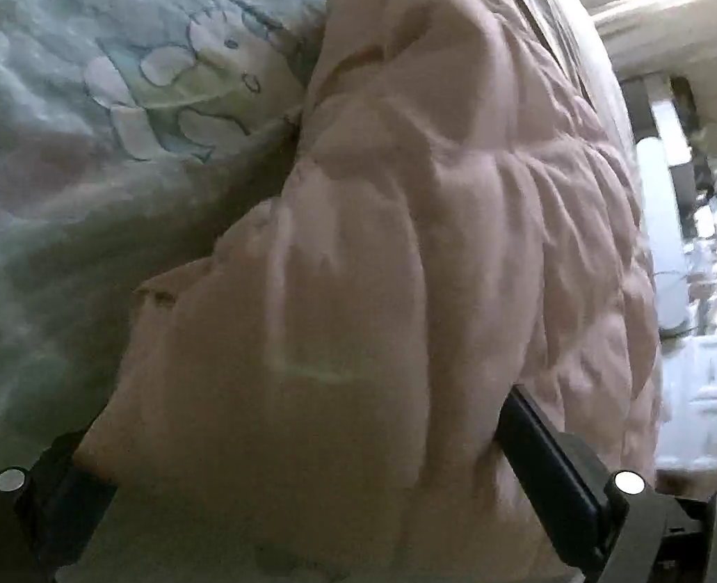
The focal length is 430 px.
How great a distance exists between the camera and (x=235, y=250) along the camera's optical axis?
9.2 cm

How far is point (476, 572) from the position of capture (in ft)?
0.355

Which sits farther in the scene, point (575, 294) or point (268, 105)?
point (268, 105)

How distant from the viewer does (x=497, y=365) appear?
10.2 cm

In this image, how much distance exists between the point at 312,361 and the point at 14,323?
0.081 meters

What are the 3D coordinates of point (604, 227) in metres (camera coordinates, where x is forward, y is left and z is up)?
(0.159, -0.105, 0.026)

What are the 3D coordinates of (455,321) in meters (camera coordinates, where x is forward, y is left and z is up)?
(0.097, -0.022, -0.007)

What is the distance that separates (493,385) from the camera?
0.330ft

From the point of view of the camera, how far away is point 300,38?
0.589 ft

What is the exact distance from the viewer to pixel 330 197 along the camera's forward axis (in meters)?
0.099

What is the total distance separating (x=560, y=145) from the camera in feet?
0.512

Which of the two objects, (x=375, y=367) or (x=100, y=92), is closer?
(x=375, y=367)

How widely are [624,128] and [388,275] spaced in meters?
1.352

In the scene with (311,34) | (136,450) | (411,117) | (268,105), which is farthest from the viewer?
(311,34)

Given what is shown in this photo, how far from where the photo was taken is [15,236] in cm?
8.8

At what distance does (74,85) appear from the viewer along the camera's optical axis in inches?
4.07

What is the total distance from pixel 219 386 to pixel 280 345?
1.5 centimetres

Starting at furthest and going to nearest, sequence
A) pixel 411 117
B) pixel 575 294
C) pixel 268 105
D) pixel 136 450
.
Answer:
pixel 268 105 > pixel 575 294 > pixel 411 117 > pixel 136 450

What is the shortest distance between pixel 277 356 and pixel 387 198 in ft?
0.147

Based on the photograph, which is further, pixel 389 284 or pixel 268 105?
pixel 268 105

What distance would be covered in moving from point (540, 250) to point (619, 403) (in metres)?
0.088

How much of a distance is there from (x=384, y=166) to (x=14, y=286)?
4.07 inches

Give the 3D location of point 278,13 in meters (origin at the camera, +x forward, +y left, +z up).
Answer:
(0.172, 0.036, 0.133)
